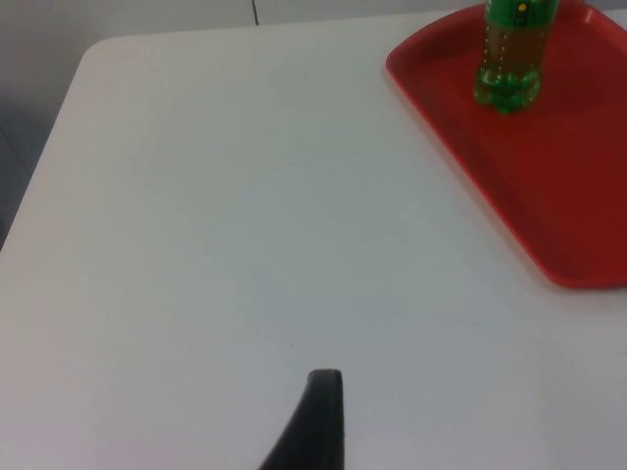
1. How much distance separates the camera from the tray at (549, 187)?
It's roughly 52.9 centimeters from the lens.
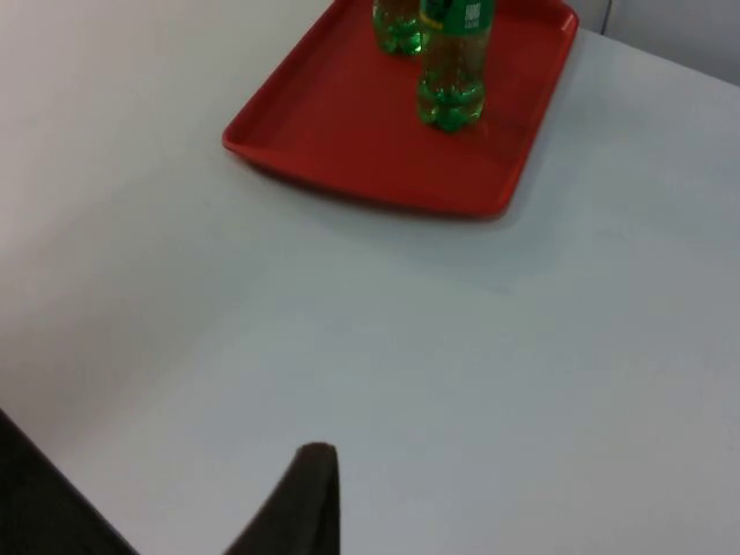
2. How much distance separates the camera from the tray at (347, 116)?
It's roughly 66.0 centimeters from the lens.
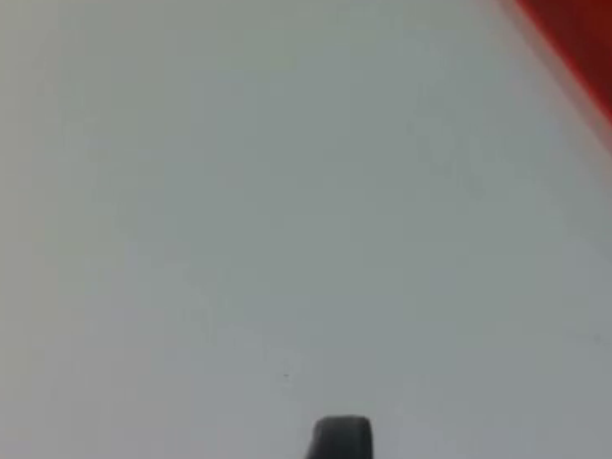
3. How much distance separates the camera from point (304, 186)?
It's roughly 52.0 centimeters from the lens.
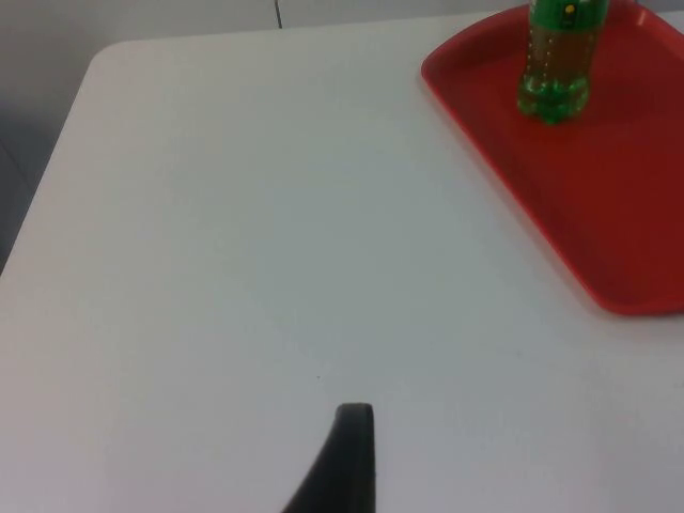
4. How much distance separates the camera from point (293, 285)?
It's roughly 50.3 centimeters from the lens.
